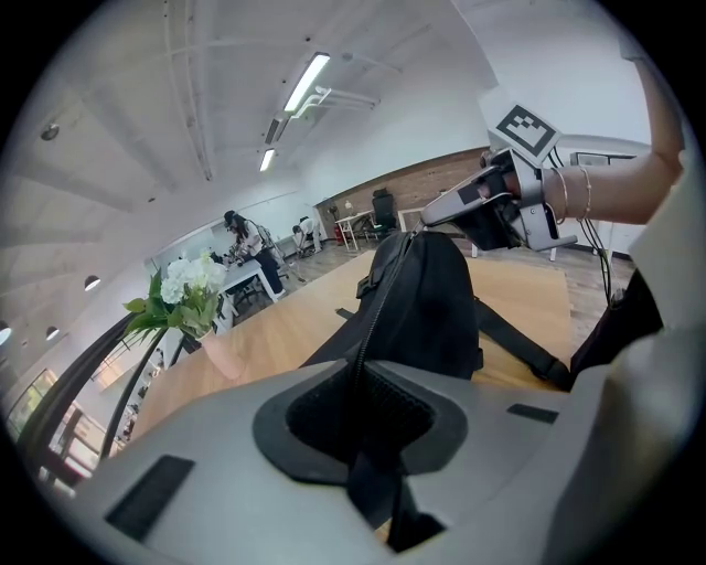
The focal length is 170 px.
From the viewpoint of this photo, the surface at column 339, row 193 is 13.5 ft away.
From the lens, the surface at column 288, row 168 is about 15.0 ft away.
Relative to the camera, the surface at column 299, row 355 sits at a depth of 1.1 ft.
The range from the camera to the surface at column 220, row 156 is 9.4 ft.
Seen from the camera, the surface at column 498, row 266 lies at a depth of 1.2 ft.
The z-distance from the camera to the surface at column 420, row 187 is 8.7 ft.
